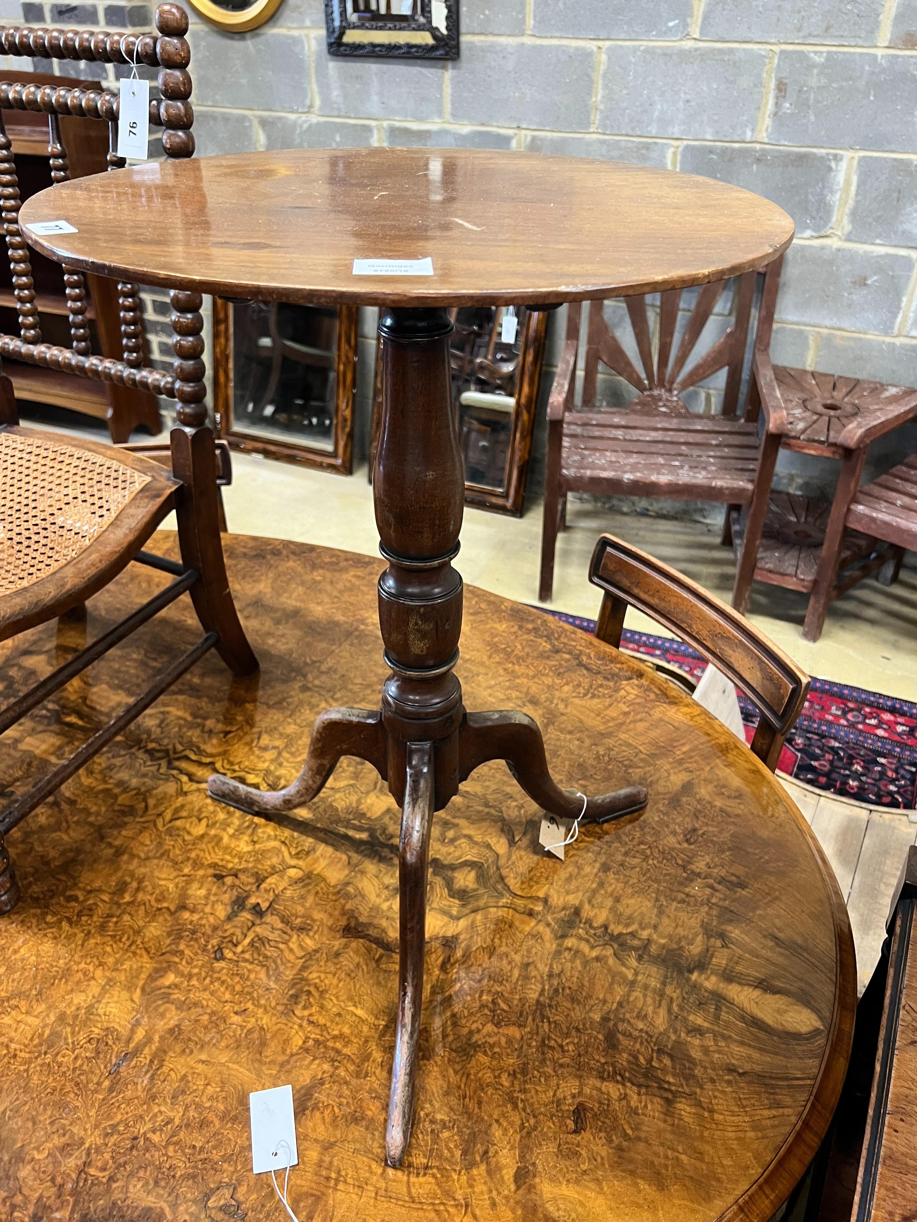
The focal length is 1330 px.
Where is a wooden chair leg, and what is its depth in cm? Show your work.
Position in the image: (203, 488)
Endpoints: (177, 290), (233, 671)
Apparent span = √((233 - 177)² + (671 - 290)²) = 385 px
Physical span ≈ 38.5 cm
Distance = focal length · physical span / apparent span = 1330 · 38.5 / 385 = 133.0 cm
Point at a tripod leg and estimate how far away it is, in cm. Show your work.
Position in the image: (411, 945)
Endpoints: (396, 1165), (422, 743)
Apparent span = √((422 - 396)² + (1165 - 743)²) = 423 px
Physical span ≈ 31.9 cm
Distance = focal length · physical span / apparent span = 1330 · 31.9 / 423 = 100.3 cm
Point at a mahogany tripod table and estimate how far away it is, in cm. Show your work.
Position in the image: (417, 442)
Endpoints: (402, 149), (402, 1154)
Apparent span = 1154 - 149 = 1005 px
Physical span ≈ 75.5 cm
Distance = focal length · physical span / apparent span = 1330 · 75.5 / 1005 = 99.9 cm
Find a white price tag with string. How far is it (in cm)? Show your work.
Position in the image: (133, 115)
Endpoints: (126, 35), (133, 160)
Apparent span = √((133 - 126)² + (160 - 35)²) = 125 px
Physical span ≈ 12.1 cm
Distance = focal length · physical span / apparent span = 1330 · 12.1 / 125 = 128.7 cm
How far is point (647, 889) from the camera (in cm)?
110.9
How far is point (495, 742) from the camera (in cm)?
114.4
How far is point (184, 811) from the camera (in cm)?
119.4
